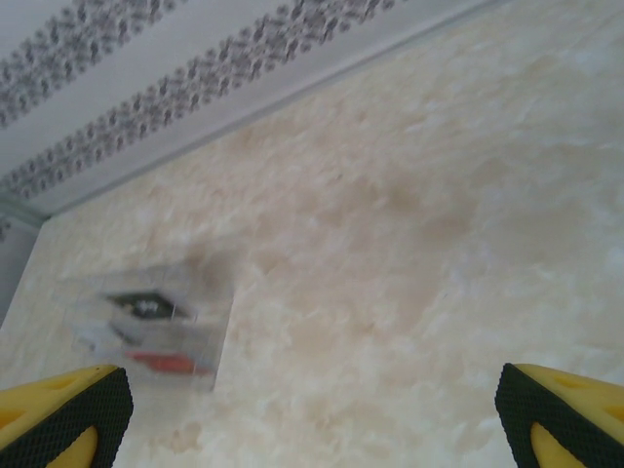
the surface at x=292, y=338 depth estimate	37.6 cm.
depth reading for the surface at x=19, y=101	59.6 cm.
the surface at x=262, y=387 depth	36.8 cm.
the surface at x=623, y=315 z-depth	25.4 cm.
